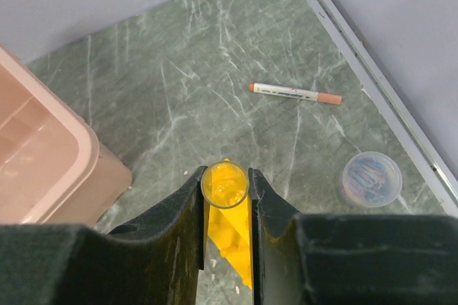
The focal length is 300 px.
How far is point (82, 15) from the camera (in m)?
0.431
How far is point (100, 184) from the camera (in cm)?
30.4
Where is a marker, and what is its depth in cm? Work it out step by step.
Position in the image: (257, 87)
Edges: (249, 86), (341, 100)
Apparent size = √((341 - 249)² + (100 - 86)²) = 93 px
Physical size ≈ 12.4 cm
Distance = focal length · physical size / apparent size = 300 · 12.4 / 93 = 40.0 cm
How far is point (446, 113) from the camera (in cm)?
36.4
